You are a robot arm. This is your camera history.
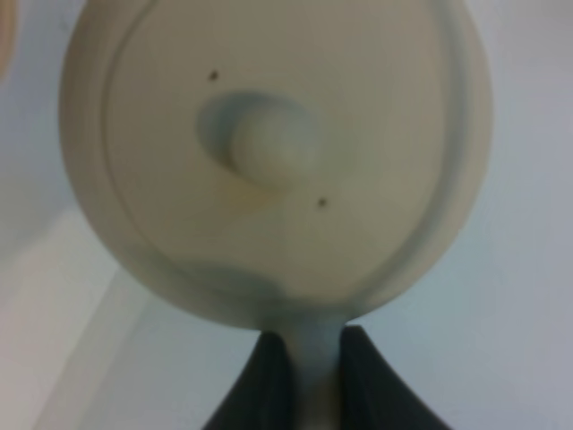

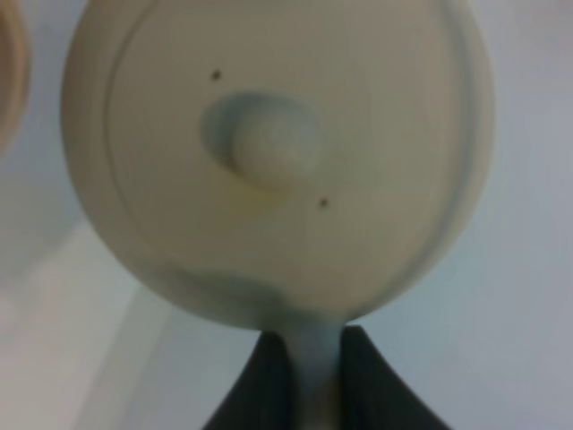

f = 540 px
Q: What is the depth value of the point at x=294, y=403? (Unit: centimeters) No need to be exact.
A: 10 cm
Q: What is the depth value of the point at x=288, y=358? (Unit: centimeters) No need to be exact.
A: 10 cm
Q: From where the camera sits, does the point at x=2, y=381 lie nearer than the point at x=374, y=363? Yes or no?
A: no
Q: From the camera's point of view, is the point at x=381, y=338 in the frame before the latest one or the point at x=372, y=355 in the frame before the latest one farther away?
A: the point at x=381, y=338 in the frame before the latest one
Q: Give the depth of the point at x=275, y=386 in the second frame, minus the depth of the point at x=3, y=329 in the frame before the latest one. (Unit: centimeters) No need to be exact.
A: -14 cm
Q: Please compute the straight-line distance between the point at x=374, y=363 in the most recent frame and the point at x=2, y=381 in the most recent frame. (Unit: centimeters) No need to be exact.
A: 18 cm
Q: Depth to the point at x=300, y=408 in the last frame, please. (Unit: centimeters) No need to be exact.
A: 11 cm
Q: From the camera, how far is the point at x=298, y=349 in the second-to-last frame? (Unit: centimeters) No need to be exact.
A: 11 cm
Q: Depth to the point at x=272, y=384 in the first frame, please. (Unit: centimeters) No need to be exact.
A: 9 cm
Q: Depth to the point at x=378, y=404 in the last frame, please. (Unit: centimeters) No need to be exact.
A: 8 cm
